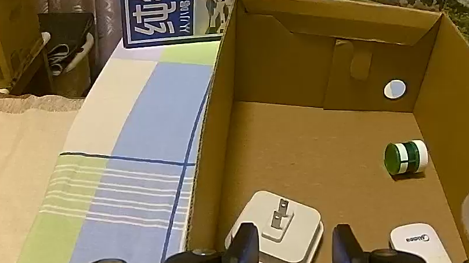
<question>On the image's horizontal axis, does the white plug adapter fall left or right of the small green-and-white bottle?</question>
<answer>left</answer>
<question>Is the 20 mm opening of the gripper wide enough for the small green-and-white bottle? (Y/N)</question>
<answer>N</answer>
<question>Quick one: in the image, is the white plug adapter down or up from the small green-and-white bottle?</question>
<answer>down</answer>
